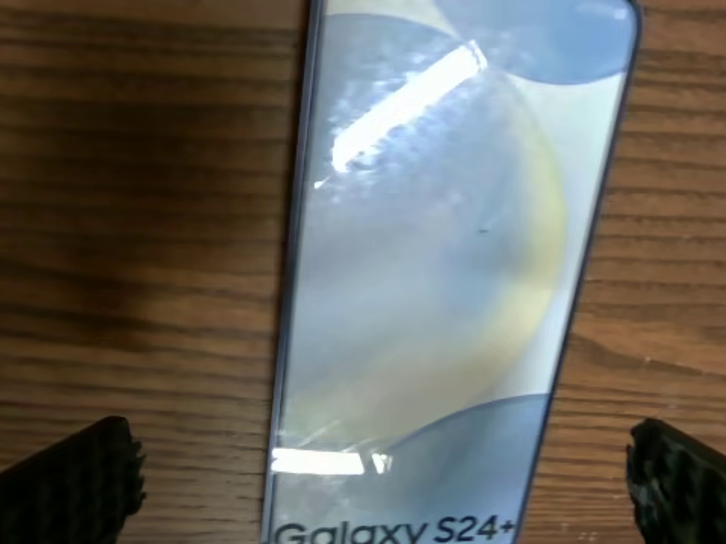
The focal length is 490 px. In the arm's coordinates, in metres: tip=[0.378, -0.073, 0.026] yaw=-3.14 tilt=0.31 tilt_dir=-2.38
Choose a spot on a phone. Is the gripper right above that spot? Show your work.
Phone: at (466, 89)
Where the gripper would land: (342, 384)
Gap right in the image ≈ 0.027 m
Gap up in the image ≈ 0.069 m
Image right, in the arm's axes = (cos(yaw), sin(yaw)) = (cos(-3.14), sin(-3.14)) = (-1.000, -0.002)
Image up, in the arm's axes = (-sin(yaw), cos(yaw)) = (0.002, -1.000)
Move = gap right · image right + gap up · image up = 0.027 · (-1.000, -0.002) + 0.069 · (0.002, -1.000) = (-0.027, -0.069) m
New position = tip + move = (0.378, -0.073) + (-0.027, -0.069) = (0.351, -0.142) m
Length of the move = √((-0.027)² + (-0.069)²) = 0.074 m
Lined up (within 0.02 m)? 0.074 ≥ 0.02, so no
